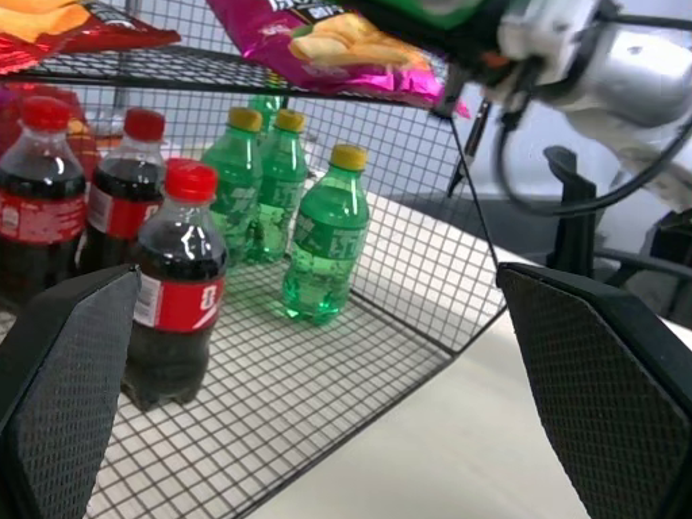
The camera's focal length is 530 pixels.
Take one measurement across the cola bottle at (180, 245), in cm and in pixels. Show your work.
Actual span ≈ 15.1 cm
Edge pixels: (168, 400), (187, 160)
Span in the image = √((187 - 168)² + (400 - 160)²) = 241 px
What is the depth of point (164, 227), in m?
0.30
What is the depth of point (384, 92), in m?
0.33
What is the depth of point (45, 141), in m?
0.34
